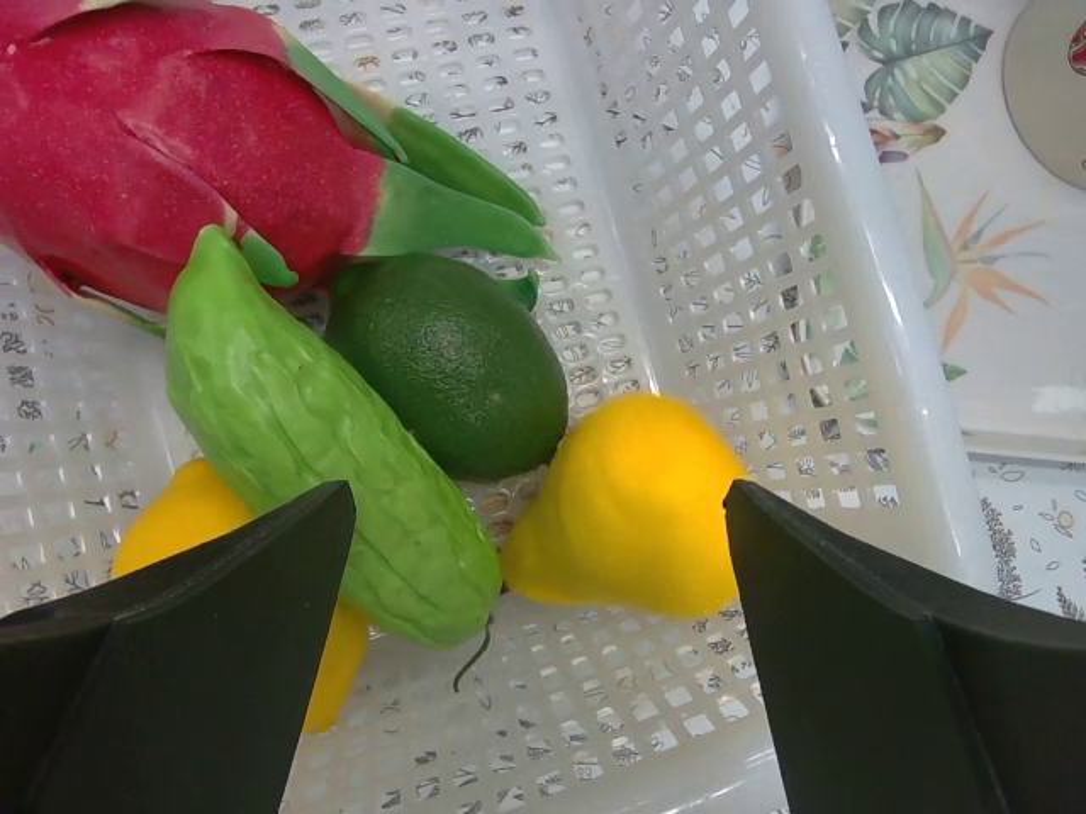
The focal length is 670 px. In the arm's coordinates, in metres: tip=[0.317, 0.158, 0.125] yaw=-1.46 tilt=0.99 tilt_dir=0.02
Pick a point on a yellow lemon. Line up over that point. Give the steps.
Yellow lemon: at (623, 524)
Where the gripper would land: (505, 496)
Offset right in the picture ≈ 0.028 m
Offset up in the picture ≈ -0.008 m
Picture right, in the arm's axes = (cos(yaw), sin(yaw)) = (cos(-1.46), sin(-1.46)) = (0.111, -0.994)
Picture up, in the arm's axes = (-sin(yaw), cos(yaw)) = (0.994, 0.111)
Move = offset right * picture right + offset up * picture up = 0.028 * (0.111, -0.994) + (-0.008) * (0.994, 0.111) = (-0.005, -0.029) m
Target = tip + move = (0.317, 0.158) + (-0.005, -0.029) = (0.312, 0.129) m
Length of the move = sqrt((-0.005)^2 + (-0.029)^2) = 0.029 m
Lined up already (within 0.02 m)? 0.029 >= 0.02, so no
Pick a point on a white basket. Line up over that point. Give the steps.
White basket: at (684, 134)
Where the gripper would land: (505, 496)
Offset right in the picture ≈ 0.057 m
Offset up in the picture ≈ 0.122 m
Picture right, in the arm's axes = (cos(yaw), sin(yaw)) = (cos(-1.46), sin(-1.46)) = (0.111, -0.994)
Picture up, in the arm's axes = (-sin(yaw), cos(yaw)) = (0.994, 0.111)
Move = offset right * picture right + offset up * picture up = 0.057 * (0.111, -0.994) + 0.122 * (0.994, 0.111) = (0.128, -0.043) m
Target = tip + move = (0.317, 0.158) + (0.128, -0.043) = (0.445, 0.115) m
Length of the move = sqrt(0.128^2 + (-0.043)^2) = 0.135 m
Lined up already (within 0.02 m)? 0.135 >= 0.02, so no
